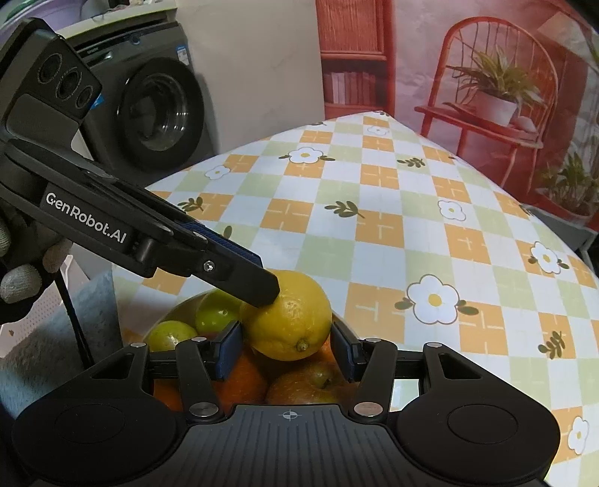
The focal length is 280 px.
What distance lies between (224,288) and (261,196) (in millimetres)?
257

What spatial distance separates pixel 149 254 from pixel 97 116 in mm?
917

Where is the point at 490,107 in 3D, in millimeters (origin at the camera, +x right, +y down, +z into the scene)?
(586, -445, 552)

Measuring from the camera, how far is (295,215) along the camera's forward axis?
33.1 centimetres

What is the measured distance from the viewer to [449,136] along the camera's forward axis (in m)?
0.684

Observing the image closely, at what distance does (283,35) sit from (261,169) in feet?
2.791

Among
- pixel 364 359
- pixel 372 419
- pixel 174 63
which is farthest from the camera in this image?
pixel 174 63

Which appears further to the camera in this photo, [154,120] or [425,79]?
[154,120]

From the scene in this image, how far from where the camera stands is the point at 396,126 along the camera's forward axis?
0.491 m

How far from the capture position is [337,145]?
1.438 ft

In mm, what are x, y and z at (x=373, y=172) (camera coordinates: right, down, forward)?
(125, -130, 378)

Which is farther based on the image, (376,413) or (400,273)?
(400,273)

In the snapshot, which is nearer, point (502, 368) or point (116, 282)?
point (502, 368)

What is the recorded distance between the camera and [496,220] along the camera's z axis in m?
0.299

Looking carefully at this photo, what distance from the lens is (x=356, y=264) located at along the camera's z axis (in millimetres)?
275

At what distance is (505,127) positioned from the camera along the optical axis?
0.568 metres

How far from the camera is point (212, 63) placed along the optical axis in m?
0.976

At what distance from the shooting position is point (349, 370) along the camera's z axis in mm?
101

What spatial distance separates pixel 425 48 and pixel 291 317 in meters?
0.794

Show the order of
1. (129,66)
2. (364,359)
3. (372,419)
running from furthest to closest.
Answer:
(129,66) → (364,359) → (372,419)

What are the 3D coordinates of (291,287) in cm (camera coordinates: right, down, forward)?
(0.2, 1.2, 13.4)

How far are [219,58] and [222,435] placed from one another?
1320 mm

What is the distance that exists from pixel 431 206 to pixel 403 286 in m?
0.140
